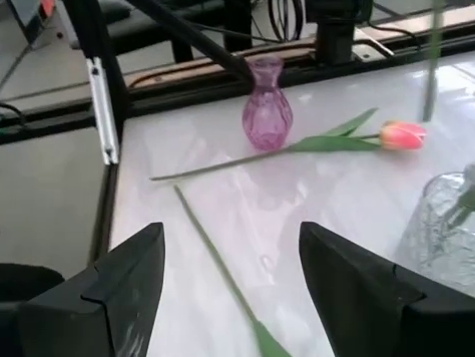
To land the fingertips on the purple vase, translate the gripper 2.5 in right, 0.3 in up and 11.4 in forward.
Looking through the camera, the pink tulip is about 14.1 in away.
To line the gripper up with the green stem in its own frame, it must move 4.9 in down.
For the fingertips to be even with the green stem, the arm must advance 6.6 in.
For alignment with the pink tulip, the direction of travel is right.
